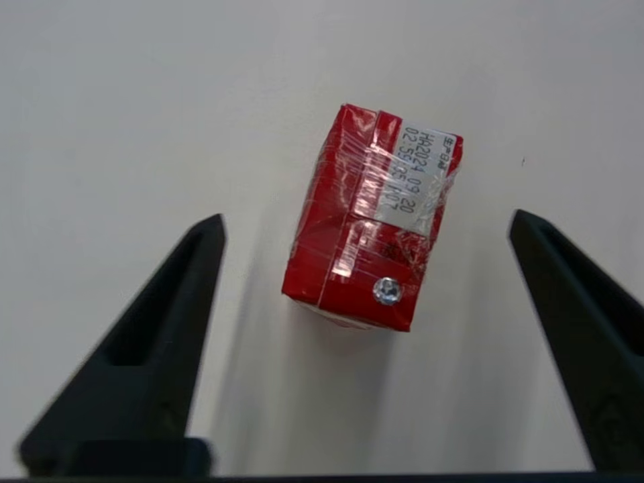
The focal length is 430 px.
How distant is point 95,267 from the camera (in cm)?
17.9

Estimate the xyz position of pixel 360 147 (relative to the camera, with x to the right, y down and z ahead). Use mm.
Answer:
(9, -22, 100)

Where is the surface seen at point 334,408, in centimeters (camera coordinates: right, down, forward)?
(0.5, 6.6, 17.1)

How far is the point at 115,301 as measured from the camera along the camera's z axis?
0.176 m

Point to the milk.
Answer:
[369,222]

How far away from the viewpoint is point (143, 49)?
0.194 metres

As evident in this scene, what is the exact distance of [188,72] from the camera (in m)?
0.192

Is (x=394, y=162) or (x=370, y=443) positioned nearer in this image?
(x=394, y=162)

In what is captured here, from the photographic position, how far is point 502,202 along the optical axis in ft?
0.603

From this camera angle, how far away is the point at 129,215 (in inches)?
7.16

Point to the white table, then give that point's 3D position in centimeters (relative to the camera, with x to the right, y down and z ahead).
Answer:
(38,101), at (-12.1, -6.0, 18.9)

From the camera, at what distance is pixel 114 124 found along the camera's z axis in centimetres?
18.8

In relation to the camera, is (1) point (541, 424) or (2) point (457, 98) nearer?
(1) point (541, 424)

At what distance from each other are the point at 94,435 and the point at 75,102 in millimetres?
170

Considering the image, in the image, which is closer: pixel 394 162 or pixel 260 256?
pixel 394 162

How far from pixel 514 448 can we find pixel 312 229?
13.6cm

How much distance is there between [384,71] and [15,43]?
162 mm

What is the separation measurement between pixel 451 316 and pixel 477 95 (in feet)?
0.325

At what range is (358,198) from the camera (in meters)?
0.098
